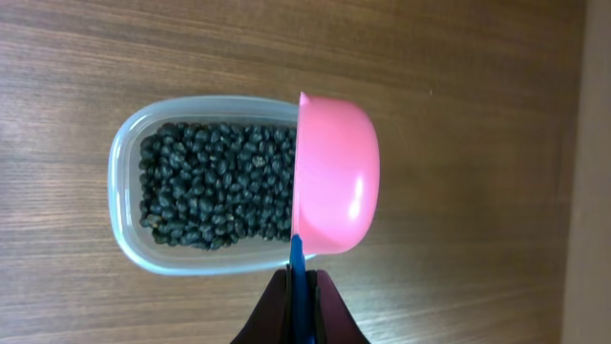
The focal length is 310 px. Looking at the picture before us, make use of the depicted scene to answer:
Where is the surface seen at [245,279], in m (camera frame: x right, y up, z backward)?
(-0.054, -0.103, -0.295)

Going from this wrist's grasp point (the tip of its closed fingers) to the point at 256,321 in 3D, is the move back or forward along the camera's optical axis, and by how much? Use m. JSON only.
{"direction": "back", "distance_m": 0.032}

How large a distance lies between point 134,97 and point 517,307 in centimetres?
53.4

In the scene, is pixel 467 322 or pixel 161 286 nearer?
pixel 161 286

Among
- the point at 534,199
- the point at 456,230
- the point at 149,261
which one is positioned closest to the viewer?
the point at 149,261

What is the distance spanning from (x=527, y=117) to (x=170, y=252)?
0.457m

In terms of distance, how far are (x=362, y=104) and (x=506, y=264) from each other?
302mm

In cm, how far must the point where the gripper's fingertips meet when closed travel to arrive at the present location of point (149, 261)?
14.4

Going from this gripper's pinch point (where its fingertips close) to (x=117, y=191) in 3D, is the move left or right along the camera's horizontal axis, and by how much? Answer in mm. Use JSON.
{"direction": "left", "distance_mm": 113}

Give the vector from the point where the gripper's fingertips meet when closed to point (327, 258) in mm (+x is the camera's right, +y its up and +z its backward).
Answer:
(27, -56, -228)

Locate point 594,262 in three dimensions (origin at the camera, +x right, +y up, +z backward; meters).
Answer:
(0.419, -0.130, -0.440)

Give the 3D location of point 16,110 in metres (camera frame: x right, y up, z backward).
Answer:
(-0.213, 0.045, -0.229)

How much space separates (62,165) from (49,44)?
0.092m

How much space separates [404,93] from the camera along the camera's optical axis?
34.2 centimetres

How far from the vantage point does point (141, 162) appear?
0.216 meters

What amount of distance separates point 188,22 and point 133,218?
0.171 metres

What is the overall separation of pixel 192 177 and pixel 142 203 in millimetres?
38

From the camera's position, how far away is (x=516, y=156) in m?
0.407

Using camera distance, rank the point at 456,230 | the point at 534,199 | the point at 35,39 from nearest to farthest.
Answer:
the point at 35,39
the point at 456,230
the point at 534,199

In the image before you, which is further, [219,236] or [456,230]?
[456,230]

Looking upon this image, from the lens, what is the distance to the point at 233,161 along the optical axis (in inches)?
9.19

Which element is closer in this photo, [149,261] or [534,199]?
[149,261]

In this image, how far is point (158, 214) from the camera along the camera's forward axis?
217 millimetres

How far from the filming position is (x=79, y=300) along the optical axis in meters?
0.250

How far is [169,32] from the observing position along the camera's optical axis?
26.0 cm

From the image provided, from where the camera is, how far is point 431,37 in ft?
1.146

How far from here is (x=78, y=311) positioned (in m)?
0.251
